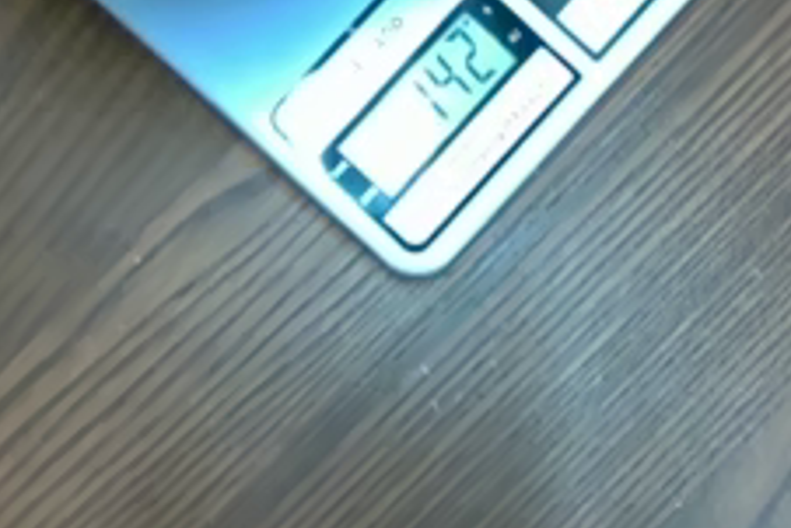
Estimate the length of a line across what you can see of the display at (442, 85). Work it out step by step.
Actual span ~ 5.3 cm
Edge pixels: (362, 174), (492, 32)
Span in pixels = sqrt((492 - 362)**2 + (174 - 32)**2) = 193 px
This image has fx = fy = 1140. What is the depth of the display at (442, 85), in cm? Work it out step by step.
Depth = focal length * actual span / span in pixels = 1140 * 5.3 / 193 = 31.3 cm
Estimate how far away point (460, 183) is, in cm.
31.1
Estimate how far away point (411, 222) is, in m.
0.310
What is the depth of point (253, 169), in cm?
32.8
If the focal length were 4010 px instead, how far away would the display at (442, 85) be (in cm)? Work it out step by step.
Depth = focal length * actual span / span in pixels = 4010 * 5.3 / 193 = 110.1 cm
